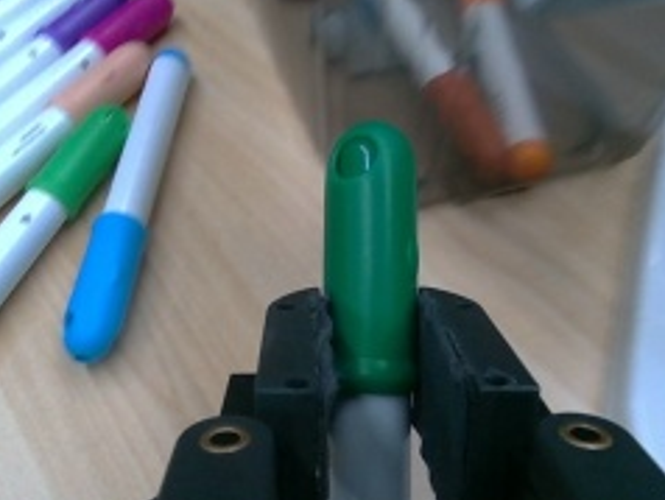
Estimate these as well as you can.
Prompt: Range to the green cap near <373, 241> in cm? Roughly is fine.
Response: 10

